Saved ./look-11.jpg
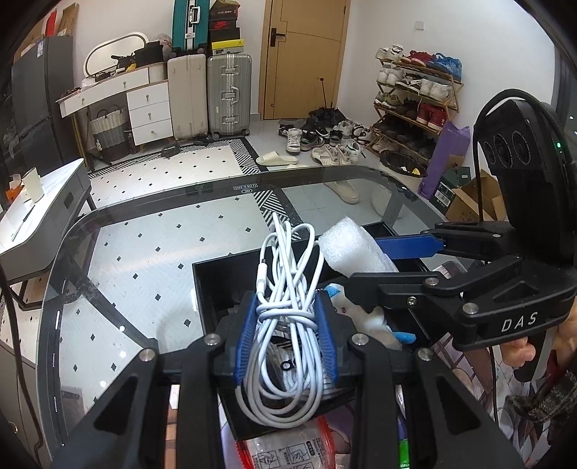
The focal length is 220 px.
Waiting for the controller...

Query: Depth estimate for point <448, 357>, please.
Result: ~164 mm.
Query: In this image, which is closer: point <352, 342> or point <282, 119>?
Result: Point <352, 342>.
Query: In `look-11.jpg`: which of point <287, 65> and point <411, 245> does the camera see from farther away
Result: Point <287, 65>.
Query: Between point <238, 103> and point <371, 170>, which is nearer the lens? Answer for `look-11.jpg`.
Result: Point <371, 170>.
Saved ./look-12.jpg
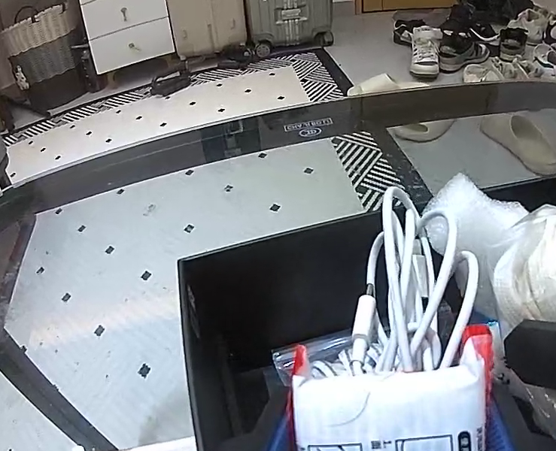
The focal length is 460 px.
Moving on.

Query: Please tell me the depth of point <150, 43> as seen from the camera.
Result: ~1712 mm.
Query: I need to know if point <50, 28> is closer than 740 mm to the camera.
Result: Nope.
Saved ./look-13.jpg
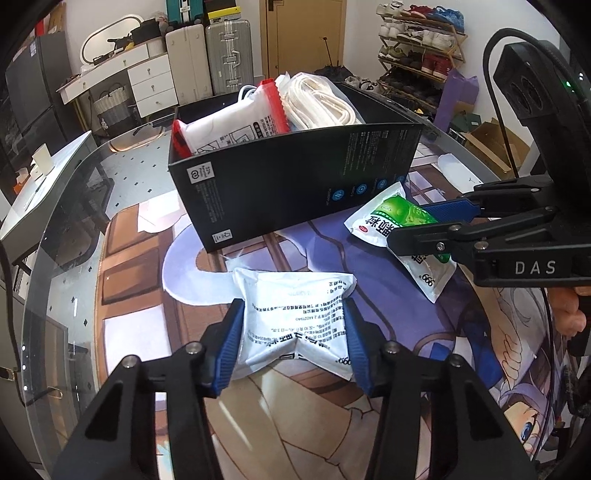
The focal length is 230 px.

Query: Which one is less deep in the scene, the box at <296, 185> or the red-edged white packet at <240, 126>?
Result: The red-edged white packet.
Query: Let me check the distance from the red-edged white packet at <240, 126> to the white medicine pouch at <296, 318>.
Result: ~105 mm.
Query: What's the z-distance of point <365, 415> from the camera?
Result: ~90 mm.
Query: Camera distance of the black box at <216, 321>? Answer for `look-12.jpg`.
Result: ~163 mm.
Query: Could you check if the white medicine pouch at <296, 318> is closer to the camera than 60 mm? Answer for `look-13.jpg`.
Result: Nope.
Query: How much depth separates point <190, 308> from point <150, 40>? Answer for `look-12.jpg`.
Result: ~1564 mm.
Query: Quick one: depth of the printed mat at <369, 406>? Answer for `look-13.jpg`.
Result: ~93 mm.
